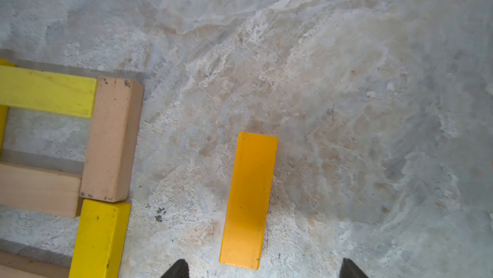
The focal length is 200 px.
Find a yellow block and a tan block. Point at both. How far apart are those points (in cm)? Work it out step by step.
Yellow block: at (256, 147), depth ≈ 14.4 cm
Tan block: at (116, 113), depth ≈ 15.5 cm
Gap in the image plane ≈ 11.4 cm
Depth gap = 15.5 - 14.4 = 1.1 cm
Distance = sqrt(gap in the image plane^2 + depth gap^2) = sqrt(11.4^2 + 1.1^2) = 11.5 cm
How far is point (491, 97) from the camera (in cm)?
15.3
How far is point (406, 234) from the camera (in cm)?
15.1
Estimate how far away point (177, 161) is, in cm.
16.5
